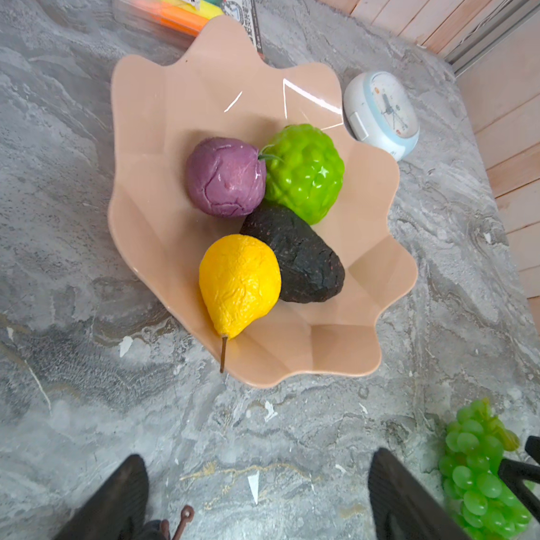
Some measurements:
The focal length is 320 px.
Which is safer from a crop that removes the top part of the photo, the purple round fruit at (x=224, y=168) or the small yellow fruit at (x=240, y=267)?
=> The small yellow fruit.
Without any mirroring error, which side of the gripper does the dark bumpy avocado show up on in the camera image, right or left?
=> Right.
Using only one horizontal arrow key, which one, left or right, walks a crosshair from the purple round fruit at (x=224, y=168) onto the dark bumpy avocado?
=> Right.
